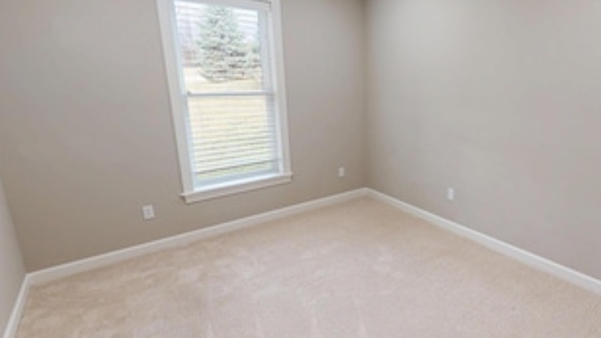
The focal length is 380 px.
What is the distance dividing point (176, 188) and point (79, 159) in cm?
67

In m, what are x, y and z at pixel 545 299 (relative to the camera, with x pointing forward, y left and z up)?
(2.12, -1.59, -0.84)

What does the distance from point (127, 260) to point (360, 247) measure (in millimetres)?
1784

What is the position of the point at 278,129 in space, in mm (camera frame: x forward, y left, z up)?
(3758, 113, 388)

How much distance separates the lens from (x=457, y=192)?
3085 millimetres

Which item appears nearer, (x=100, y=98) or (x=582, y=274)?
(x=582, y=274)

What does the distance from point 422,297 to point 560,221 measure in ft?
3.61

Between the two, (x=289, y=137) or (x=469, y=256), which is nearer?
(x=469, y=256)

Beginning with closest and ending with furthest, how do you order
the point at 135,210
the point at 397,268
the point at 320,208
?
the point at 397,268 → the point at 135,210 → the point at 320,208

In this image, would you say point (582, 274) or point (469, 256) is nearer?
point (582, 274)

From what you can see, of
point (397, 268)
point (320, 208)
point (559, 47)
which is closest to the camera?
point (559, 47)

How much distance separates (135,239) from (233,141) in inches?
42.4

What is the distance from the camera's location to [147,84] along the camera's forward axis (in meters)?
3.16

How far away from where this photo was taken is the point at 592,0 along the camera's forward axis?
6.06 feet

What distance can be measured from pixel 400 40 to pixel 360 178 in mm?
1634

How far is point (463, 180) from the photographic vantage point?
300cm

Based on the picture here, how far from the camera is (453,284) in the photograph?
2423 millimetres

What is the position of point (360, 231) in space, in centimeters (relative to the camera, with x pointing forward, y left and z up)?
(340, -62, -56)

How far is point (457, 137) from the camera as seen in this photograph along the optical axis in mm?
2990

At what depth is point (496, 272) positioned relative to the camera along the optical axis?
2.49 meters

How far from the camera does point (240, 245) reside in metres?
3.39

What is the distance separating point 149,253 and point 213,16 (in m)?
1.98

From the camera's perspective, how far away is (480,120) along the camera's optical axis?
2.74m
